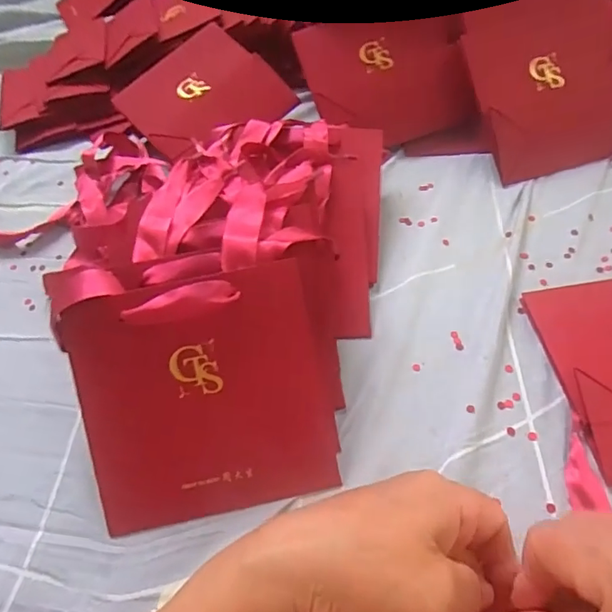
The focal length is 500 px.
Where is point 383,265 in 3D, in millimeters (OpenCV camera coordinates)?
(63, -33, 400)

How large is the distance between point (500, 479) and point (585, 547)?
0.113m

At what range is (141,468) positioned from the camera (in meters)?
0.285

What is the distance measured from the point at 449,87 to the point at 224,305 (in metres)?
0.358

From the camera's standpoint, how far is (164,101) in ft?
1.696

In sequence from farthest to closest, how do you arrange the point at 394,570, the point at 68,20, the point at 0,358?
the point at 68,20 > the point at 0,358 > the point at 394,570

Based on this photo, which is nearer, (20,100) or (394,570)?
(394,570)

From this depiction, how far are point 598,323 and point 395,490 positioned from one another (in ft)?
0.714

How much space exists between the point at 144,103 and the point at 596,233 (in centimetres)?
44.7

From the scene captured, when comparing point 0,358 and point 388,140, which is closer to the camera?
point 0,358

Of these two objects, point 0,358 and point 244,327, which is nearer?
point 244,327

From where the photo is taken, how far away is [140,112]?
51.5 cm

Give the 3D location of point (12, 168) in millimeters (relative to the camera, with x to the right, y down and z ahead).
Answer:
(-318, -150, 539)

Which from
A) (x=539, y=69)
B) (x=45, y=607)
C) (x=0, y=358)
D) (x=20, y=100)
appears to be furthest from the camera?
(x=20, y=100)

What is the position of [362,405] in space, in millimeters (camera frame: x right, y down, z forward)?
(37, 65, 325)

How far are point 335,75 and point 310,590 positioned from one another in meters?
0.447

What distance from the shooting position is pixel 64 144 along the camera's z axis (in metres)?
0.551

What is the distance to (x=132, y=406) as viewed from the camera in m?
0.282

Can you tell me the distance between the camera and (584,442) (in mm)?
297

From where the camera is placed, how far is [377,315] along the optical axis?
0.371 meters

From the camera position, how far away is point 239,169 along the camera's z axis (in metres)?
0.371

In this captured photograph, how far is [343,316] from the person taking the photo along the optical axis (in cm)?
35.9

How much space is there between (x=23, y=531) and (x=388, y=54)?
19.46 inches
